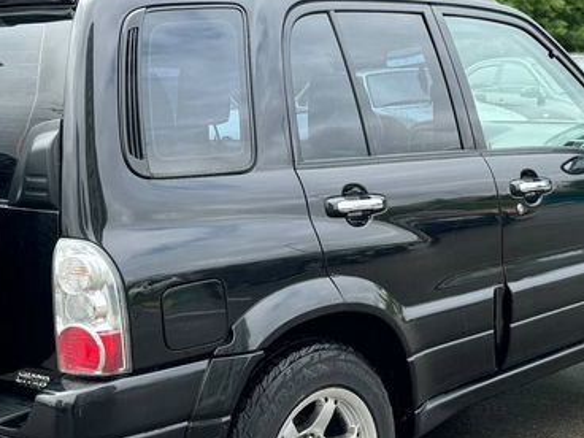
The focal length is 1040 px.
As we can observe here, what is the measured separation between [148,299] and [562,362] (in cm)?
202

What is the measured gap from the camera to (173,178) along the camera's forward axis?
9.41ft

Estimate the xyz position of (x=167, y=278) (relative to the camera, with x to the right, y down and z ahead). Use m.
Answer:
(-0.33, 0.16, 2.75)

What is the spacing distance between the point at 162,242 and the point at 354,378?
0.80 meters

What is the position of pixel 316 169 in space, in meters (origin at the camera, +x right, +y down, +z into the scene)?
(0.07, -0.15, 3.19)

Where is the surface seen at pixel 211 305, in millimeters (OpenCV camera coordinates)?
(-218, 236, 2834)

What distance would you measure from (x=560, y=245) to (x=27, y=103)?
2.08 m

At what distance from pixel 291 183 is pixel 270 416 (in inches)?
27.0

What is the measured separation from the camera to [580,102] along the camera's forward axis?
4.33 m

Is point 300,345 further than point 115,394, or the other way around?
point 300,345

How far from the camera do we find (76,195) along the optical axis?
271 cm

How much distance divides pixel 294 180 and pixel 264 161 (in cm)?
11

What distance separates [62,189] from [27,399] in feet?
1.92

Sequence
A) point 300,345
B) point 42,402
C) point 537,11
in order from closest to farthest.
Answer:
point 42,402, point 300,345, point 537,11

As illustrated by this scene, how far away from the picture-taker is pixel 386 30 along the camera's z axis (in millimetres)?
3615

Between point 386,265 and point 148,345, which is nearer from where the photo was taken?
point 148,345

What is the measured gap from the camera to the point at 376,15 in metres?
3.60

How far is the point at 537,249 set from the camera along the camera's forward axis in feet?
12.7

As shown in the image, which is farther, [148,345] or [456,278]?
[456,278]

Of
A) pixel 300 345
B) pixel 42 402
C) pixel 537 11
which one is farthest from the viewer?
pixel 537 11

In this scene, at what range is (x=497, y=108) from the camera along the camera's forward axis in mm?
3969

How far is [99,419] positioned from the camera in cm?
264

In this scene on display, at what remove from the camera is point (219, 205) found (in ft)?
9.55
